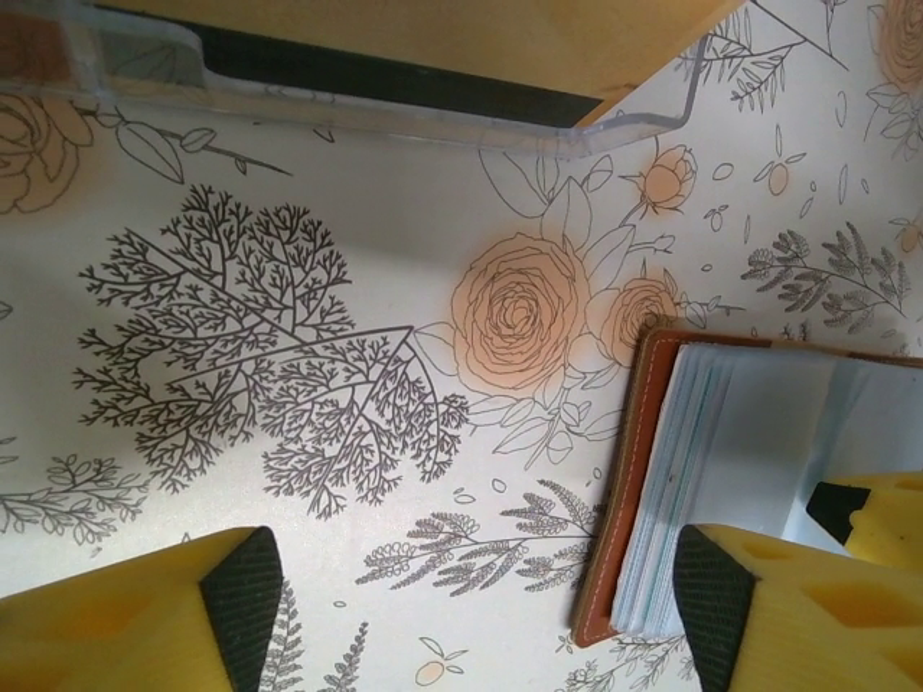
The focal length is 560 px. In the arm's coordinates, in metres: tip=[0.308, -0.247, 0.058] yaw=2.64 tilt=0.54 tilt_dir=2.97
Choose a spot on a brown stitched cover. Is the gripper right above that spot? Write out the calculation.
Brown stitched cover: pixel (655, 359)
Where the gripper would land: (381, 451)
Offset right in the image ≈ 0.080 m
Offset up in the image ≈ 0.011 m
Image right, in the arm's axes = (cos(yaw), sin(yaw)) = (cos(2.64), sin(2.64)) = (-0.877, 0.481)
Image up, in the arm's axes = (-sin(yaw), cos(yaw)) = (-0.481, -0.877)
Move = offset right × image right + offset up × image up = 0.080 × (-0.877, 0.481) + 0.011 × (-0.481, -0.877) = (-0.075, 0.029) m
Goal = tip + move = (0.308, -0.247) + (-0.075, 0.029) = (0.233, -0.218) m
Length of the move = √((-0.075)² + 0.029²) = 0.080 m
Lined up (within 0.02 m)? 0.080 ≥ 0.02, so no
